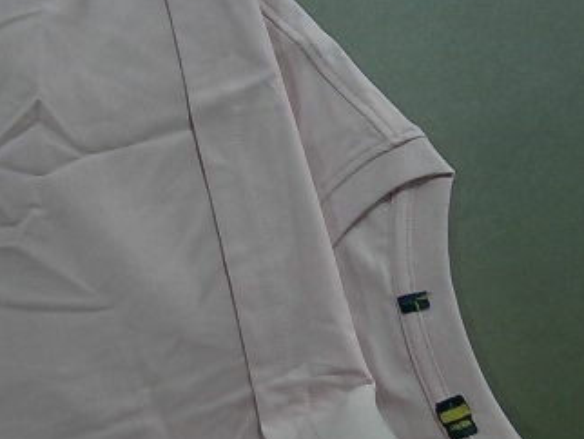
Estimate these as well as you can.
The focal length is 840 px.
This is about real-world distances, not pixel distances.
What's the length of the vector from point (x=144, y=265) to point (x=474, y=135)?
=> approximately 153mm
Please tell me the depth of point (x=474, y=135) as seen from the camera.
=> approximately 365mm
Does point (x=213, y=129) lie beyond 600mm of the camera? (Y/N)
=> N
